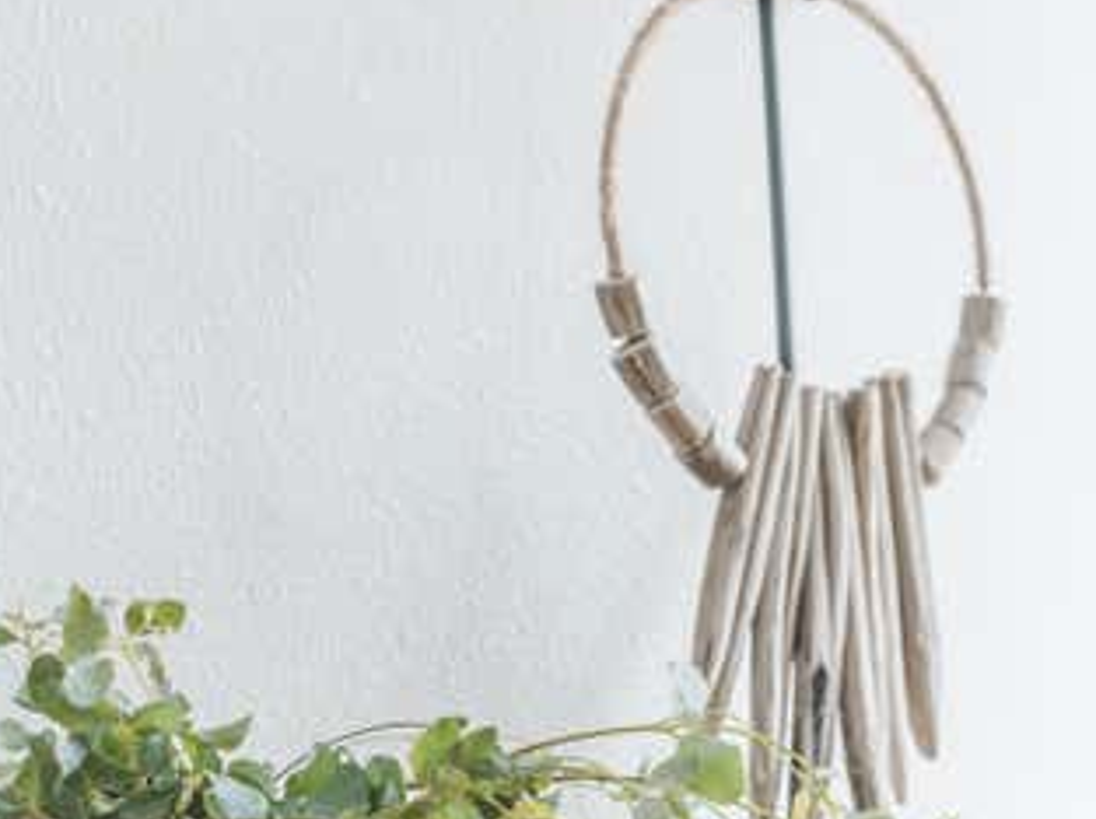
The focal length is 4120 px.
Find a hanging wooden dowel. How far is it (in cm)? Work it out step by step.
Position in the image: (859, 652)
Edges: (842, 407), (870, 806)
Apparent span = sqrt((870 - 842)^2 + (806 - 407)^2) = 400 px
Real span ≈ 17.3 cm
Depth = focal length * real span / apparent span = 4120 * 17.3 / 400 = 178.2 cm
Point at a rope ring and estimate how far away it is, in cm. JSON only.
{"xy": [628, 299], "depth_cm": 175.3}
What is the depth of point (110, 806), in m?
1.54
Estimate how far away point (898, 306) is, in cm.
196.8
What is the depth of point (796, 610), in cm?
178.2
